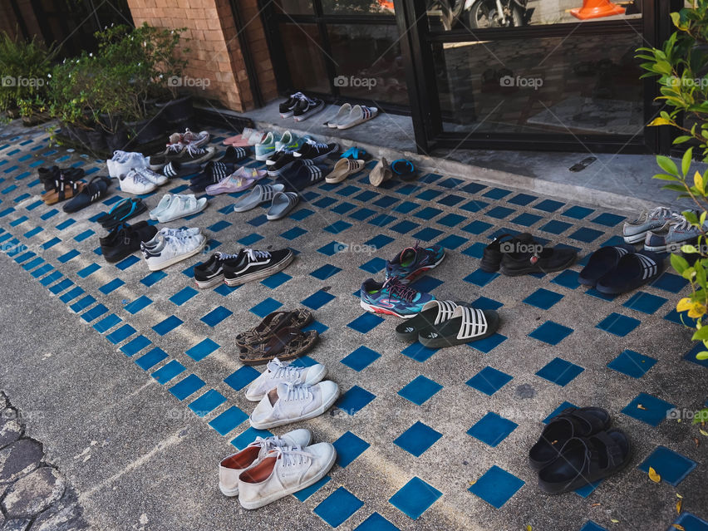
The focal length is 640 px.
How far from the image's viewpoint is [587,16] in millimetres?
3648

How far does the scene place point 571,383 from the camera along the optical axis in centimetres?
246

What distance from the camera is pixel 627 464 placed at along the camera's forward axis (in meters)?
2.08

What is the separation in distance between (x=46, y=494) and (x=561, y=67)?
376 cm

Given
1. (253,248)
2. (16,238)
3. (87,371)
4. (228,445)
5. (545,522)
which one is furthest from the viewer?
(16,238)

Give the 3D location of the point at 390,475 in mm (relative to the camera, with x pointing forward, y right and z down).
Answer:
(2256, 130, 743)

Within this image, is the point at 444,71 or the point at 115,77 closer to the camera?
the point at 444,71

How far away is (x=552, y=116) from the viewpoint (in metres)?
4.31

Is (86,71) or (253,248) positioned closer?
(253,248)

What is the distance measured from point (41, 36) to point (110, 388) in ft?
27.8

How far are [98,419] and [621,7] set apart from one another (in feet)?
11.1

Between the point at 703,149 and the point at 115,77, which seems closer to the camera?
the point at 703,149

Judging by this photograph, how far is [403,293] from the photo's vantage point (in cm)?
306

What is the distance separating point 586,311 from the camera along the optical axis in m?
2.83

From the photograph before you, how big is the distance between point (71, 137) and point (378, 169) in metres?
3.78

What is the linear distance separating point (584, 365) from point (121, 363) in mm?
2184

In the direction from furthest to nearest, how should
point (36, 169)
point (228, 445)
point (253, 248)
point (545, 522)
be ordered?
point (36, 169) → point (253, 248) → point (228, 445) → point (545, 522)

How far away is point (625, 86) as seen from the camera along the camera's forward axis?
396 centimetres

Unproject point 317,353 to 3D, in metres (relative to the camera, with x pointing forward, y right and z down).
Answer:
(2.96, -0.17, 0.41)

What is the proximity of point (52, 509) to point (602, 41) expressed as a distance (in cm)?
365

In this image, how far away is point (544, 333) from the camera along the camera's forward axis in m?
2.76

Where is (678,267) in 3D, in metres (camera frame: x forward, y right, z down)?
(1.37, 0.69, 0.00)

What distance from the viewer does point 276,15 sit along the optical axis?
19.7ft
